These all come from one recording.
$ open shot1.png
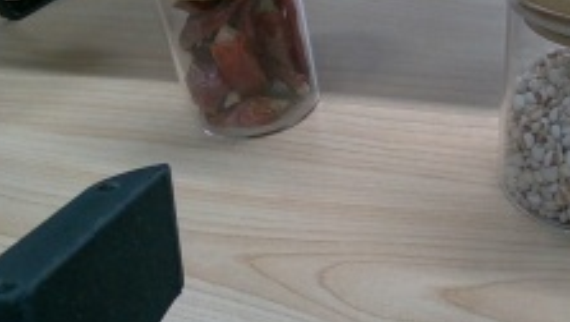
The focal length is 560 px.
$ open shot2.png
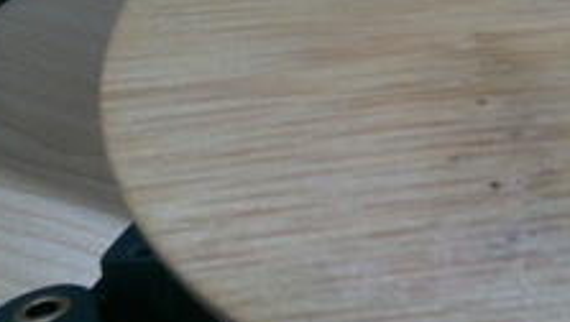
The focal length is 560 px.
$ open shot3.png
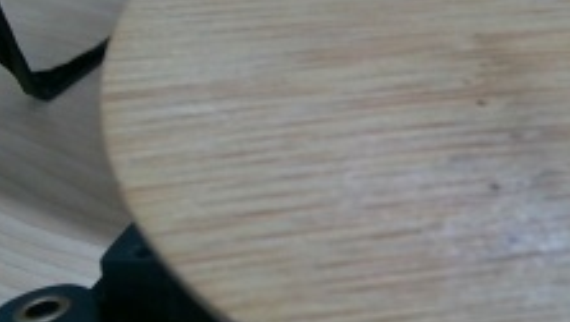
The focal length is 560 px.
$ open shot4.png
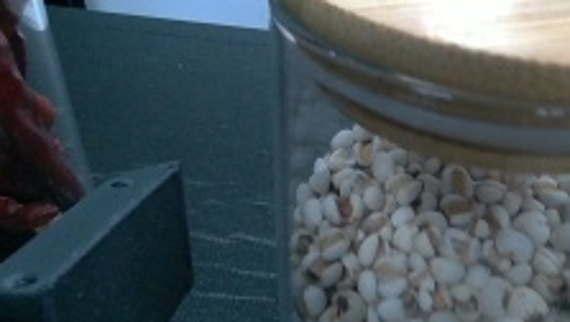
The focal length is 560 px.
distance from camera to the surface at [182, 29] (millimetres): 279
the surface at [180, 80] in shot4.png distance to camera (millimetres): 236
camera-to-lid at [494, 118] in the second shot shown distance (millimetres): 65
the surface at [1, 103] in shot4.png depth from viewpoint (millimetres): 124
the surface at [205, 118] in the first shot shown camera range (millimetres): 276
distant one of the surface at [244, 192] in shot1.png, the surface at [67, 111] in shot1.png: surface at [67, 111] in shot1.png
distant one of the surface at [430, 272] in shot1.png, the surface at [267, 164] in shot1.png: surface at [267, 164] in shot1.png
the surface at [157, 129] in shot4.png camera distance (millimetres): 207
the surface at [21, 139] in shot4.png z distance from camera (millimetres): 133
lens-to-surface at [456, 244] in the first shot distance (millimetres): 192
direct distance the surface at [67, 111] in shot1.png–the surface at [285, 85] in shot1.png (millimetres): 134
